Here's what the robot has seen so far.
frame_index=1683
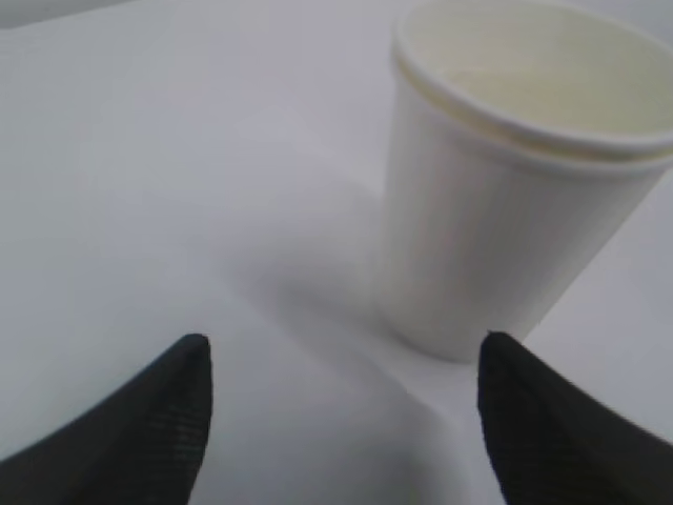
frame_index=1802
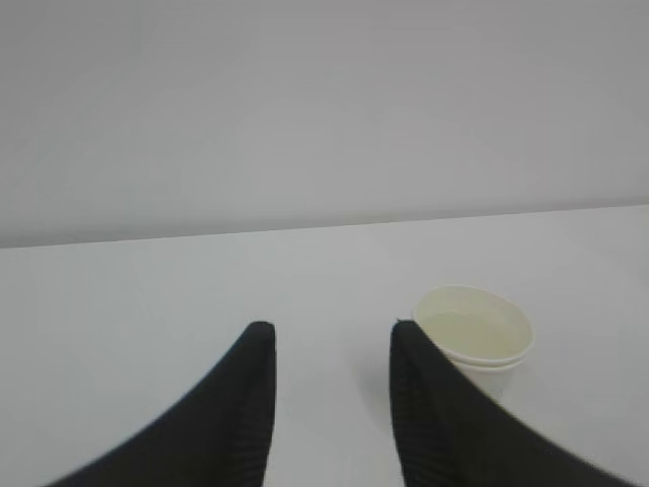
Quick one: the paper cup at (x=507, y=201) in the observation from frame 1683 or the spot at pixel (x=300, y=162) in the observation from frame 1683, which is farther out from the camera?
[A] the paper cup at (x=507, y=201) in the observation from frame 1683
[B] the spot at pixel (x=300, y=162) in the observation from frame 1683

[B] the spot at pixel (x=300, y=162) in the observation from frame 1683

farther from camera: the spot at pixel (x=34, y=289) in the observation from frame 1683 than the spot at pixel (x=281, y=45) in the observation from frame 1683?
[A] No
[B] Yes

[A] No

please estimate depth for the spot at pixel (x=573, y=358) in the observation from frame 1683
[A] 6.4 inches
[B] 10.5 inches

[A] 6.4 inches

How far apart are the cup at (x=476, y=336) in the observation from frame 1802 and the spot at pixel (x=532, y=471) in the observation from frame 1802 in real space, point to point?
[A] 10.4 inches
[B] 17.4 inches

[A] 10.4 inches

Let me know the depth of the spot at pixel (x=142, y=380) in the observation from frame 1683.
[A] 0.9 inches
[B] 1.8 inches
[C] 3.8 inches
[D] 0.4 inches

[C] 3.8 inches

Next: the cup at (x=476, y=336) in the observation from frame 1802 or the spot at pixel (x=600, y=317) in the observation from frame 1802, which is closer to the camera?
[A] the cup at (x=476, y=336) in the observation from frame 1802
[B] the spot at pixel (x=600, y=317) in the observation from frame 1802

[A] the cup at (x=476, y=336) in the observation from frame 1802

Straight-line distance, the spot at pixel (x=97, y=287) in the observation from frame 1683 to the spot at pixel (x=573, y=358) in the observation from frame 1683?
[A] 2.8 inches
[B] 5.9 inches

[B] 5.9 inches

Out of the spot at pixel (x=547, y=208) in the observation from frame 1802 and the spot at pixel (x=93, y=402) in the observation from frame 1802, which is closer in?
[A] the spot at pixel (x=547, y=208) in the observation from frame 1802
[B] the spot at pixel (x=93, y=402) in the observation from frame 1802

[B] the spot at pixel (x=93, y=402) in the observation from frame 1802

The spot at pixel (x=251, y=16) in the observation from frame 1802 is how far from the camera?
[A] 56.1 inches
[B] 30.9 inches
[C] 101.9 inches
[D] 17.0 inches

[D] 17.0 inches

